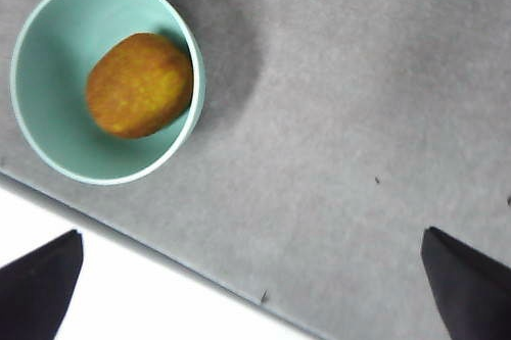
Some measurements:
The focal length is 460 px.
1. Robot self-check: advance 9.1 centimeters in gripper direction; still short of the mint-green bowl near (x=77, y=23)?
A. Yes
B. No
A
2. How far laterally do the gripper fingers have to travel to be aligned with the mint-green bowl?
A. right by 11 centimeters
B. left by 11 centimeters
B
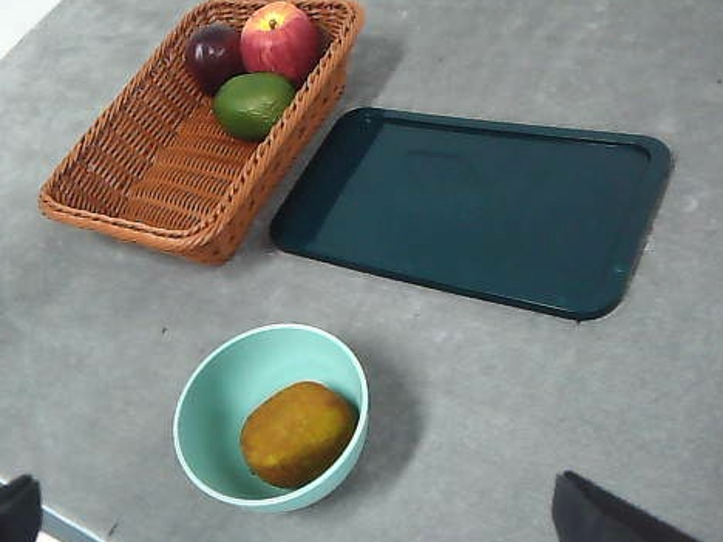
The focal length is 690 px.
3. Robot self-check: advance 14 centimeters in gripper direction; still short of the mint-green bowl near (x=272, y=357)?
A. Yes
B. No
A
